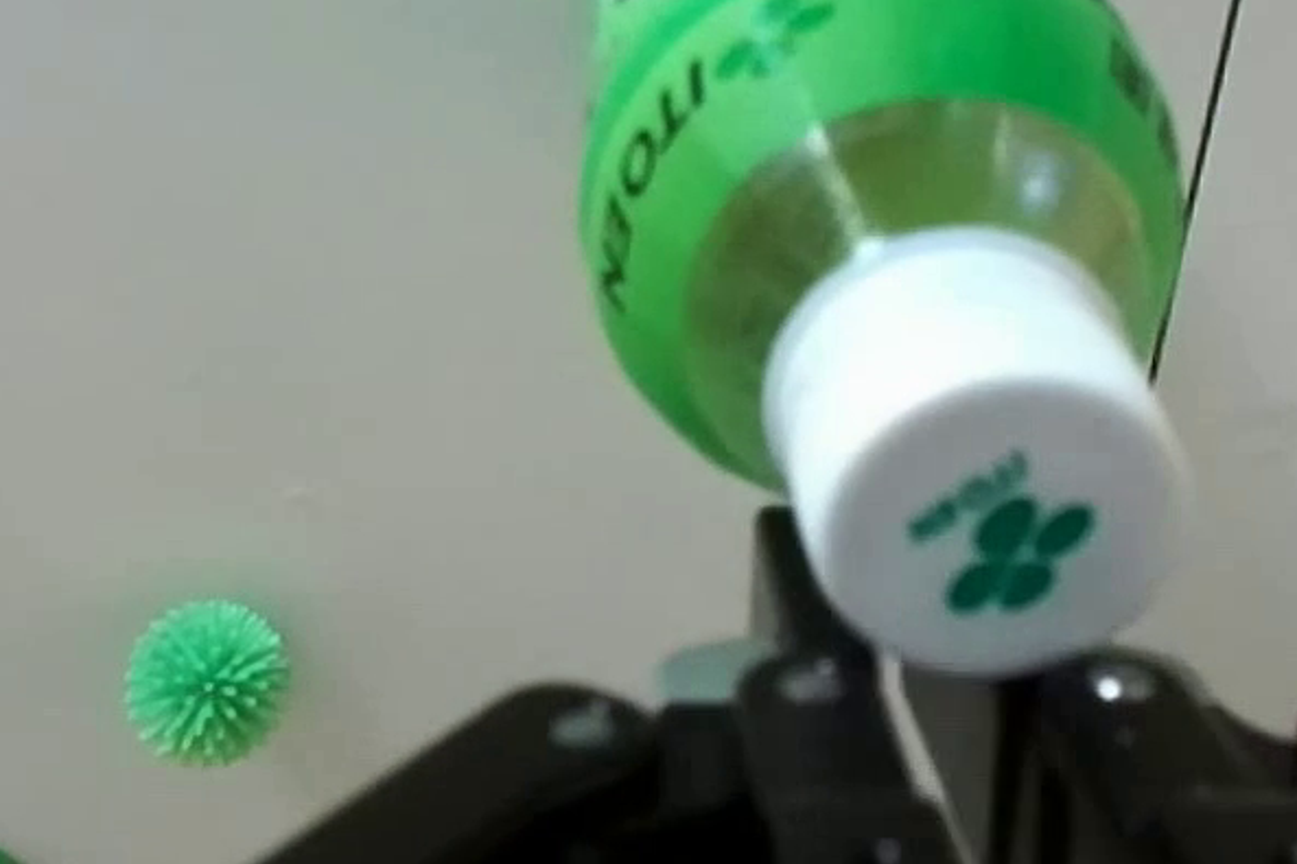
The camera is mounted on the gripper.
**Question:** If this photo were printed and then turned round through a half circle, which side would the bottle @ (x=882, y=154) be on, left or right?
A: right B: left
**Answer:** B

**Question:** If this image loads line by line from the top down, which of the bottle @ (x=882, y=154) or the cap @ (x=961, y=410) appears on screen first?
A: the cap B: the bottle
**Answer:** B

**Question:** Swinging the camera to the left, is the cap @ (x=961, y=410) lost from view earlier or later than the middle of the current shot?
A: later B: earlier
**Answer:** B

